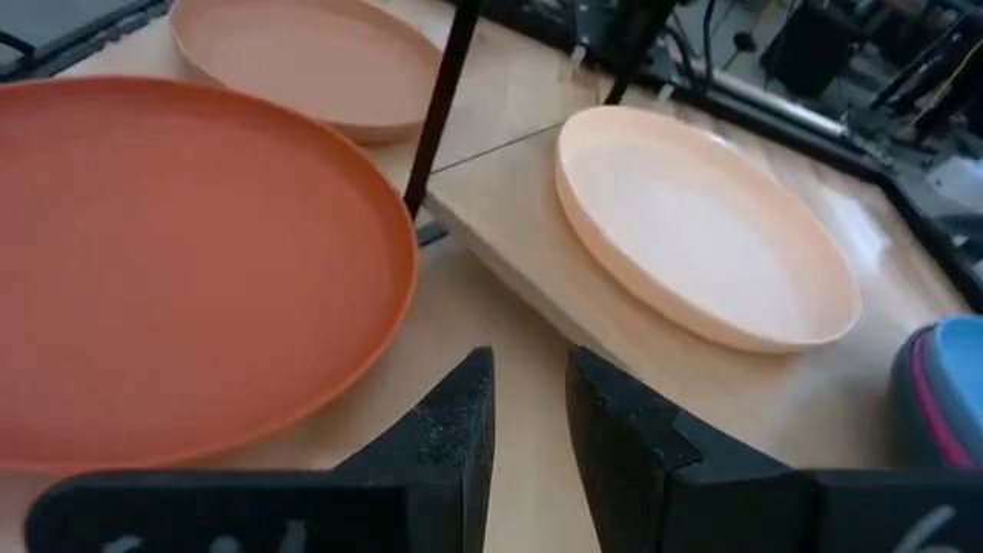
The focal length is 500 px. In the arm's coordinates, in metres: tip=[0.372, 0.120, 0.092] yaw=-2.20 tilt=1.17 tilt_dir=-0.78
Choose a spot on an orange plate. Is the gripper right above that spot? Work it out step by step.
Orange plate: pixel (209, 238)
Where the gripper would land: (426, 517)
Gap right in the image ≈ -0.110 m
Gap up in the image ≈ 0.103 m
Image right, in the arm's axes = (cos(yaw), sin(yaw)) = (cos(-2.20), sin(-2.20)) = (-0.589, -0.808)
Image up, in the arm's axes = (-sin(yaw), cos(yaw)) = (0.808, -0.589)
Move = gap right · image right + gap up · image up = -0.110 · (-0.589, -0.808) + 0.103 · (0.808, -0.589) = (0.148, 0.028) m
Target = tip + move = (0.372, 0.120) + (0.148, 0.028) = (0.520, 0.148) m
Distance to move = √(0.148² + 0.028²) = 0.151 m
Lined up (within 0.02 m)? 0.151 ≥ 0.02, so no
